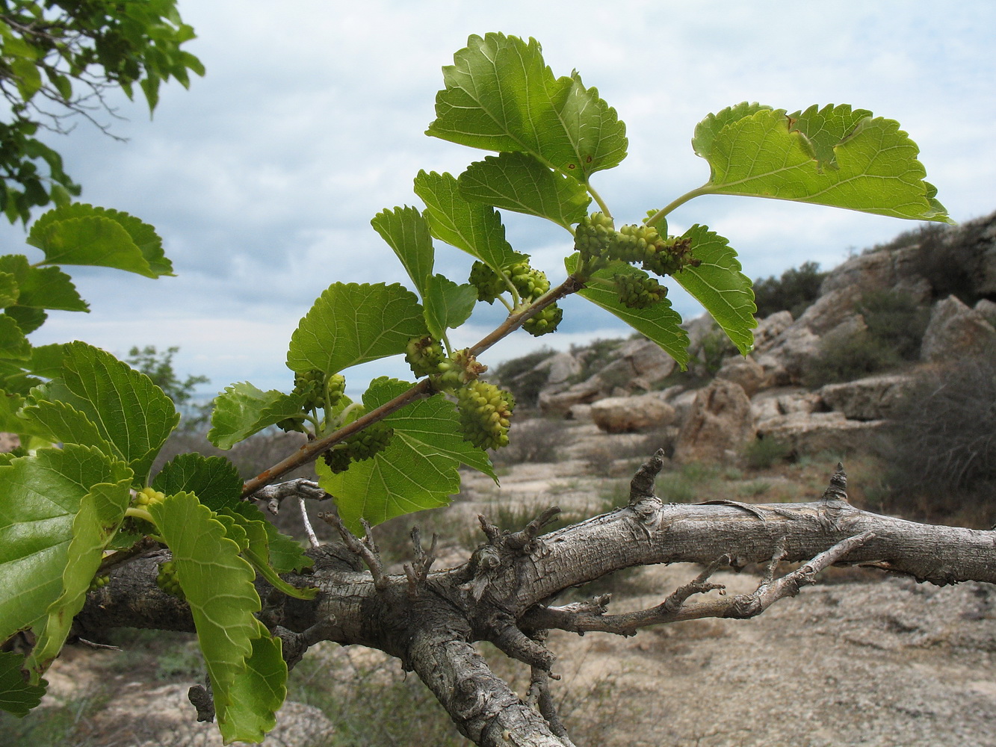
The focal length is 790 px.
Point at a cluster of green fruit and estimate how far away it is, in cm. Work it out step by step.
Pixel: (633, 253)
Edge pixels: (574, 233), (697, 266)
Size in pixels = √((697 − 574)² + (266 − 233)²) = 127 px
True size ≈ 3.1 cm
Distance = focal length × true size ÷ size in pixels = 790 × 3.1 ÷ 127 = 19.3 cm
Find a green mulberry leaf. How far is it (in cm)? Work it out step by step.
Pixel: (817, 160)
Edge pixels: (696, 139), (935, 188)
Size in pixels = √((935 − 696)² + (188 − 139)²) = 244 px
True size ≈ 5.8 cm
Distance = focal length × true size ÷ size in pixels = 790 × 5.8 ÷ 244 = 18.8 cm
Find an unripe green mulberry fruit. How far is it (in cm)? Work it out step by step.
Pixel: (359, 447)
Edge pixels: (326, 465), (392, 429)
Size in pixels = √((392 − 326)² + (465 − 429)²) = 75 px
True size ≈ 2.0 cm
Distance = focal length × true size ÷ size in pixels = 790 × 2.0 ÷ 75 = 21.1 cm
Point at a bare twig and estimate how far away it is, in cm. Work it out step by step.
Pixel: (359, 548)
Edge pixels: (329, 511), (386, 587)
Size in pixels = √((386 − 329)² + (587 − 511)²) = 95 px
True size ≈ 2.9 cm
Distance = focal length × true size ÷ size in pixels = 790 × 2.9 ÷ 95 = 24.1 cm
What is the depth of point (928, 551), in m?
0.328
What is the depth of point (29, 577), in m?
0.167
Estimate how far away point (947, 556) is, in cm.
32.9
